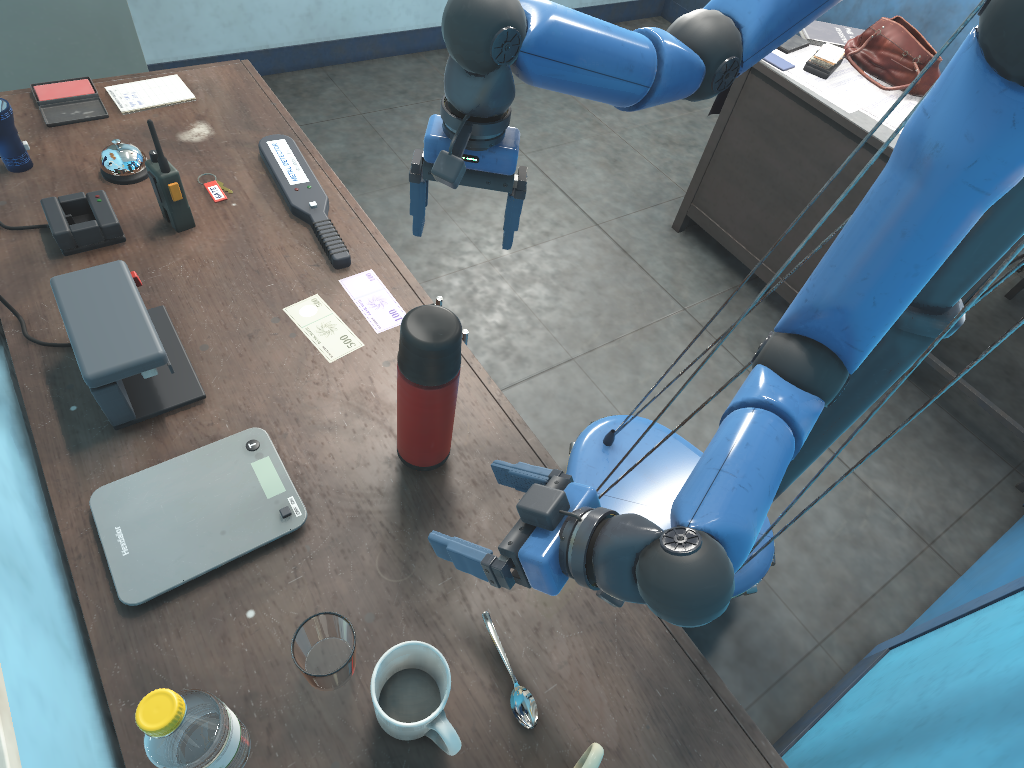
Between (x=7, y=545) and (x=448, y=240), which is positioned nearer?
(x=7, y=545)

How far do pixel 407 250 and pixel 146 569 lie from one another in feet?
6.034

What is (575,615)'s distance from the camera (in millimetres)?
787

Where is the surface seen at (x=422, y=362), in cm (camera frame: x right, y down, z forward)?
(-9.9, -2.4, 69.5)

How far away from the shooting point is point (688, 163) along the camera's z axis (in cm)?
310.3

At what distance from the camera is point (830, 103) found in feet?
6.573

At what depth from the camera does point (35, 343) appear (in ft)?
3.009

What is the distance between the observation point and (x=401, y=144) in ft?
9.336

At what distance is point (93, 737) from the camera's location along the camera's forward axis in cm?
61.2

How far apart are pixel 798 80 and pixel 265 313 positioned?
6.340ft

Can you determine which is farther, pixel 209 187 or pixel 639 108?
pixel 209 187

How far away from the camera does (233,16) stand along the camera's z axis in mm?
2782

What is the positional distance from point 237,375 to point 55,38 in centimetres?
145.4

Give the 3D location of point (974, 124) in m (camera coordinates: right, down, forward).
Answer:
(0.378, -0.212, 0.513)

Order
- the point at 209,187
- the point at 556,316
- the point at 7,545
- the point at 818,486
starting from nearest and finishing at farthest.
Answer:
the point at 7,545
the point at 209,187
the point at 818,486
the point at 556,316

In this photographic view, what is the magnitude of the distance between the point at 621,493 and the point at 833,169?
4.436 ft

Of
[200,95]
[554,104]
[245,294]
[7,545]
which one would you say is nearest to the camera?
[7,545]

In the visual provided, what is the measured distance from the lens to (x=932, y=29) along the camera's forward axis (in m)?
2.975

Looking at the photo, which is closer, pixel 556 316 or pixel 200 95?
pixel 200 95

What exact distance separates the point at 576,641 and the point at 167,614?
48.0 cm

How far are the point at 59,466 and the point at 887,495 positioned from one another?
7.196 ft

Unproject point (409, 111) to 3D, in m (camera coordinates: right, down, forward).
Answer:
(-0.495, -1.316, 3.025)

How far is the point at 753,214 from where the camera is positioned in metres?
2.388
